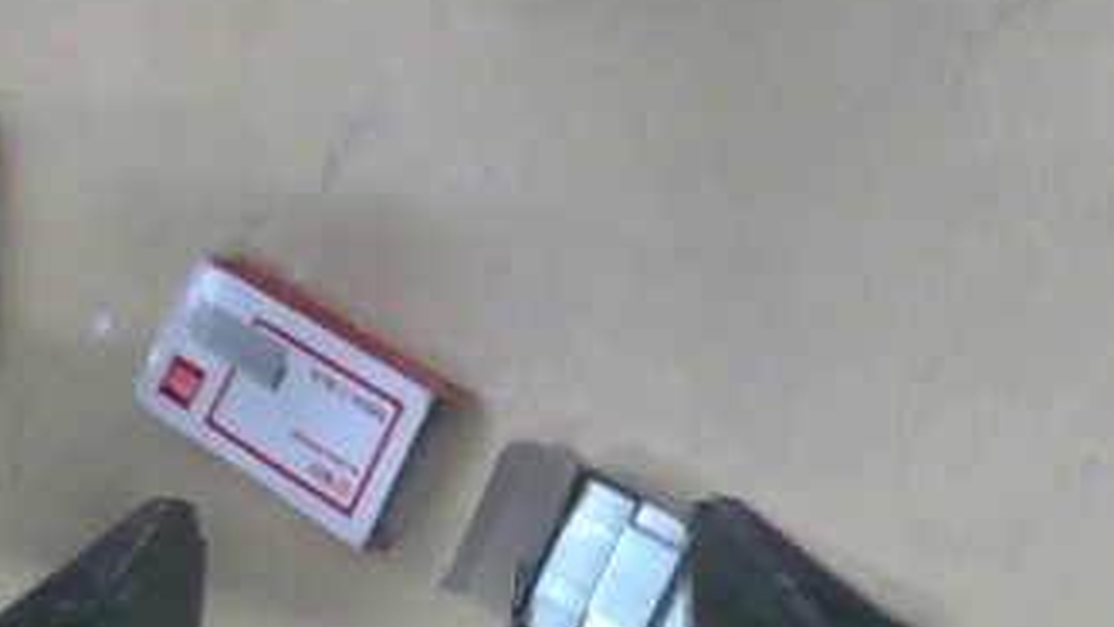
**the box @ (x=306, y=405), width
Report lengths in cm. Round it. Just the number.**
4

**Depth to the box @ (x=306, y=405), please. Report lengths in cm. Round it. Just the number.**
31

